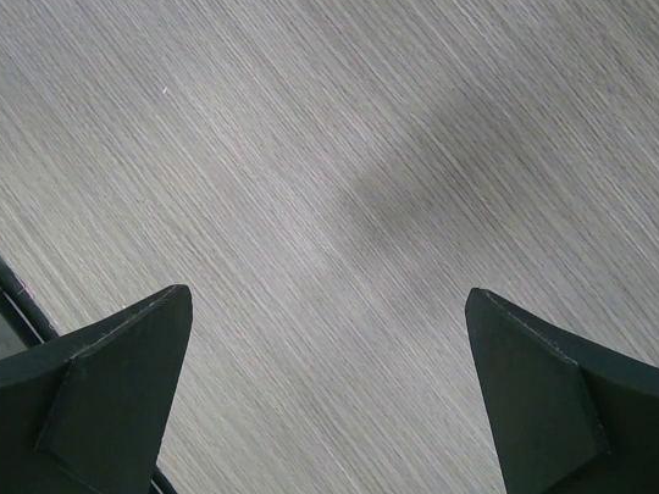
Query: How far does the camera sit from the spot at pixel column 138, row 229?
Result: The depth is 12.1 in.
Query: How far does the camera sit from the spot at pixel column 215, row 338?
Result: The depth is 12.1 in.
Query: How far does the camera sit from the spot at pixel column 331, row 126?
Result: The depth is 10.6 in.
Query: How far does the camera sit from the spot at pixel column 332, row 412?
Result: The depth is 11.7 in.
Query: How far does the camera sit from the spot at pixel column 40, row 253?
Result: The depth is 12.9 in.
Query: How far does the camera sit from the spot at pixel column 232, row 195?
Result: The depth is 11.4 in.
